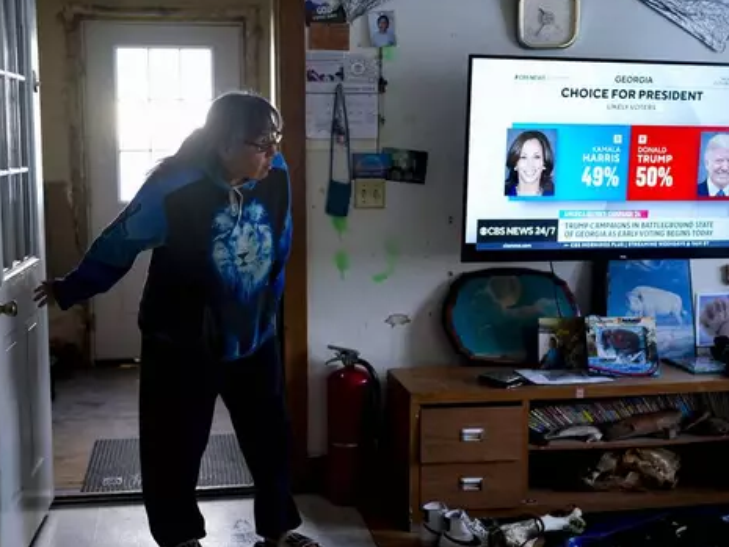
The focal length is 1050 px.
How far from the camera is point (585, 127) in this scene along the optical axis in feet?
11.5

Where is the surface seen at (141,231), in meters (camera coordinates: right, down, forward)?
(-0.59, -0.11, 2.82)

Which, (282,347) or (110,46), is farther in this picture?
(110,46)

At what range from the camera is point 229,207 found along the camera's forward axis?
2.88 metres

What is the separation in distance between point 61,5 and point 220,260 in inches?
129

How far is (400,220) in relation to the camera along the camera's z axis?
3698 mm

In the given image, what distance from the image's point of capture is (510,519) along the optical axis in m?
3.37

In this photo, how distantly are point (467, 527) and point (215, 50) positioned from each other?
3.42m

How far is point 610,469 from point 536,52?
1.46m

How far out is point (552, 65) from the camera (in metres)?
3.45

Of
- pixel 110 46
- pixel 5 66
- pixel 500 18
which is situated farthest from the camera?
pixel 110 46

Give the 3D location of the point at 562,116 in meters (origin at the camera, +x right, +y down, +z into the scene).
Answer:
(0.66, -0.52, 3.48)

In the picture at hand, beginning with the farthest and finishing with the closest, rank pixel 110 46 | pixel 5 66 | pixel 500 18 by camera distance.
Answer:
pixel 110 46 → pixel 500 18 → pixel 5 66

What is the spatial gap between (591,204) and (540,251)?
0.24m

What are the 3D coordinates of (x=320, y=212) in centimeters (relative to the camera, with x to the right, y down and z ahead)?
(-15, -21, 364)

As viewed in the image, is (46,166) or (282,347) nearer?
(282,347)

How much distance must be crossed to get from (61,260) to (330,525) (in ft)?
9.63

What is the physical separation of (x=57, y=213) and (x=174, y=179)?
308 centimetres

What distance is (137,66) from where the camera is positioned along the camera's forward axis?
571cm

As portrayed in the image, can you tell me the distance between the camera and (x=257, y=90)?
5.73 meters

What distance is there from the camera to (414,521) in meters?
3.32

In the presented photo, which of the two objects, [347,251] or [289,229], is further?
[347,251]

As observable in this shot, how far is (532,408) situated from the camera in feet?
11.6
